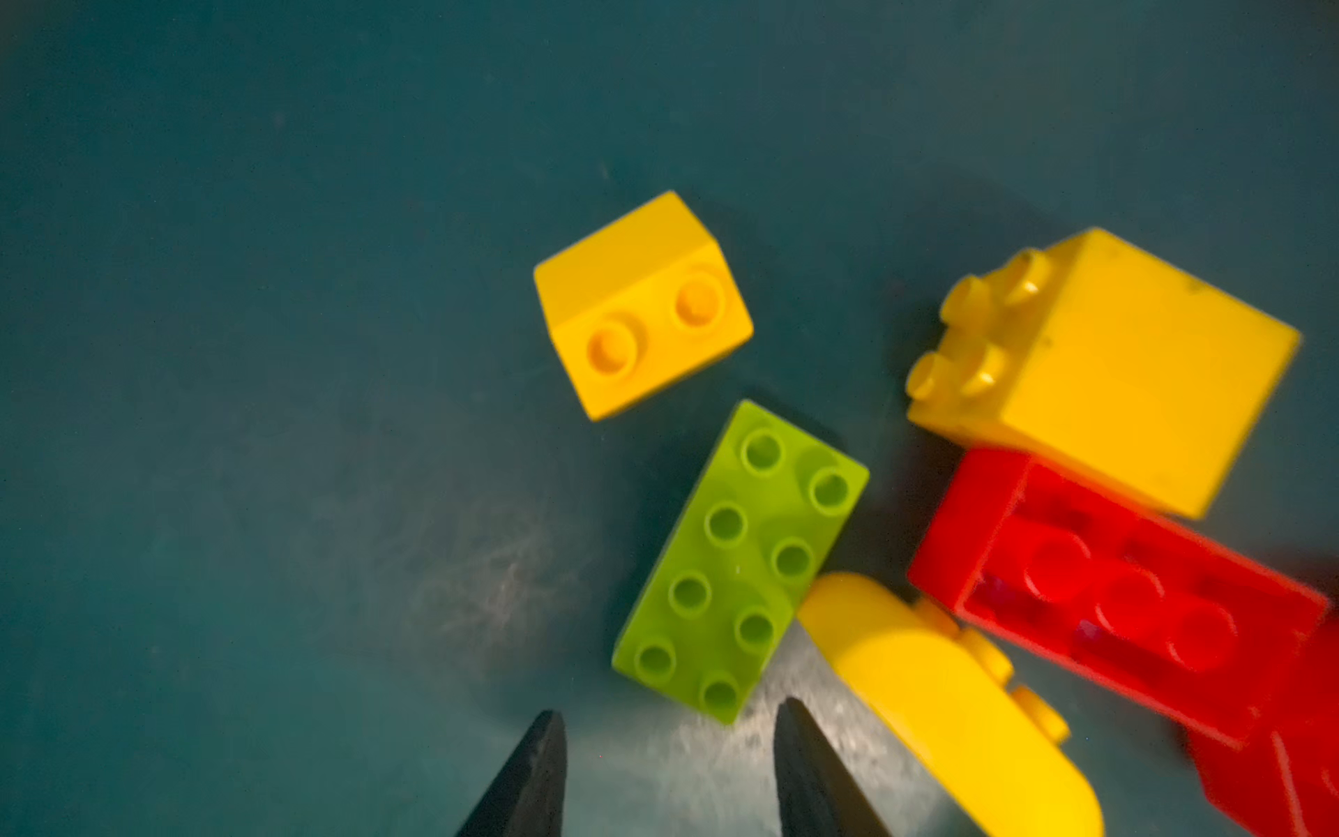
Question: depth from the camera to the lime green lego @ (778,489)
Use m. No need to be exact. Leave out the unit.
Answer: 0.10

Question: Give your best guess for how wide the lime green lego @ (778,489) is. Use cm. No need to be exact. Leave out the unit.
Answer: 3

